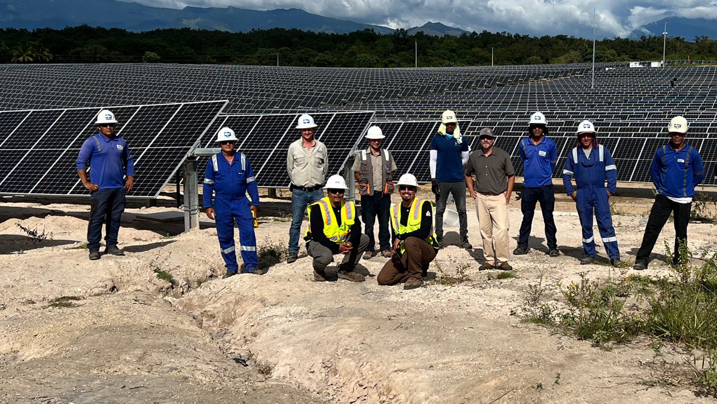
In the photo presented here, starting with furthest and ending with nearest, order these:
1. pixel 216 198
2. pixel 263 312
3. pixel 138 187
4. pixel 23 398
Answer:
1. pixel 138 187
2. pixel 216 198
3. pixel 263 312
4. pixel 23 398

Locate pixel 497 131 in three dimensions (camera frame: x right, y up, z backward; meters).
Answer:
(4.04, 2.05, -20.81)

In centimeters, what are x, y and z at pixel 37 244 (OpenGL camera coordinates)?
(-501, -66, -1119)

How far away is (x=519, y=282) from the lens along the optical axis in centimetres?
792

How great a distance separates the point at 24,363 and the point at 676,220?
6.94 m

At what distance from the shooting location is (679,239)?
8156 millimetres

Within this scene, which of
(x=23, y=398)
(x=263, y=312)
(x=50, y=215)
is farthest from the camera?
(x=50, y=215)

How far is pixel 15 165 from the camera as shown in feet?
40.7

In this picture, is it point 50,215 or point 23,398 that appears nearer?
point 23,398

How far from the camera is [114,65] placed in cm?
4331

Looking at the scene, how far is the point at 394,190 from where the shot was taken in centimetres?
1888

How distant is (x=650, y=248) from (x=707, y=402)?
424 centimetres

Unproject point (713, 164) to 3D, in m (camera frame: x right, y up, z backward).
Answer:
(7.94, 0.84, -16.03)

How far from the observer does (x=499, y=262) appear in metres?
8.62

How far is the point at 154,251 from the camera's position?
31.6ft

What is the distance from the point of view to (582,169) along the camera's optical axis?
28.5 ft

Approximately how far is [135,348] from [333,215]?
2.64 meters

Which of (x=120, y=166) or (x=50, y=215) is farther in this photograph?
(x=50, y=215)

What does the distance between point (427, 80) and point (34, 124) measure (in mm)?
34542

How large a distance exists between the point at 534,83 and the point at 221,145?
146 feet

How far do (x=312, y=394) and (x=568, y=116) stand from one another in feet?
72.0

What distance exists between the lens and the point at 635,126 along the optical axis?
2039 centimetres

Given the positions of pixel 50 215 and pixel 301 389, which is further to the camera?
pixel 50 215
